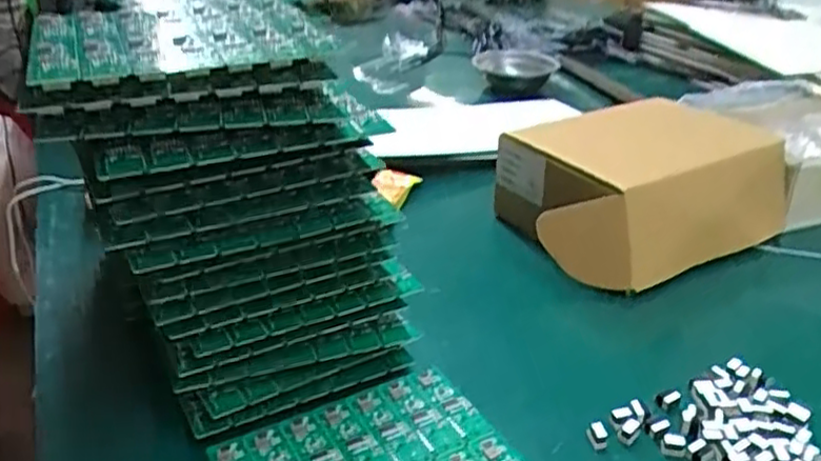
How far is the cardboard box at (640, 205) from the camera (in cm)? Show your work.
Edge pixels: (495, 214), (785, 143)
Physical size: about 28.4 cm
Size in pixels = sqrt((785 - 495)^2 + (214 - 143)^2) = 299 px
Focal length: about 710 px
Depth = focal length * physical size / size in pixels = 710 * 28.4 / 299 = 67.4 cm
